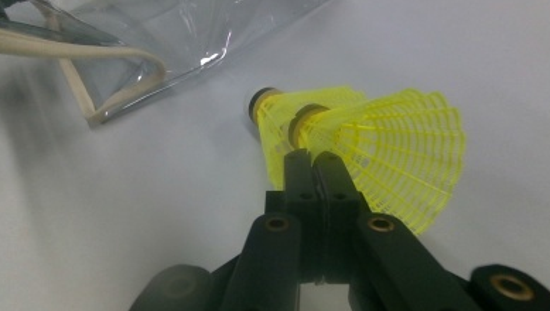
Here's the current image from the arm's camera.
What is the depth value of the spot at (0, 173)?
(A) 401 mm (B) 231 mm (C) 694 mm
(B) 231 mm
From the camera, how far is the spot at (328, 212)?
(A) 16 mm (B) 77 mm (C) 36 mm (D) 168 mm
(B) 77 mm
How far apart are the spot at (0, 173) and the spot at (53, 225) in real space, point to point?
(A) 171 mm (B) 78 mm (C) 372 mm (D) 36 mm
(B) 78 mm
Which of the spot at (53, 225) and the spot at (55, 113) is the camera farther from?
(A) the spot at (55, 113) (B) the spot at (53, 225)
(A) the spot at (55, 113)
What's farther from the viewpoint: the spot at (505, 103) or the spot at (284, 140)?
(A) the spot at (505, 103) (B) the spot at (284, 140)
(A) the spot at (505, 103)
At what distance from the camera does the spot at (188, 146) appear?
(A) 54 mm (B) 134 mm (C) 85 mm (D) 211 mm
(D) 211 mm
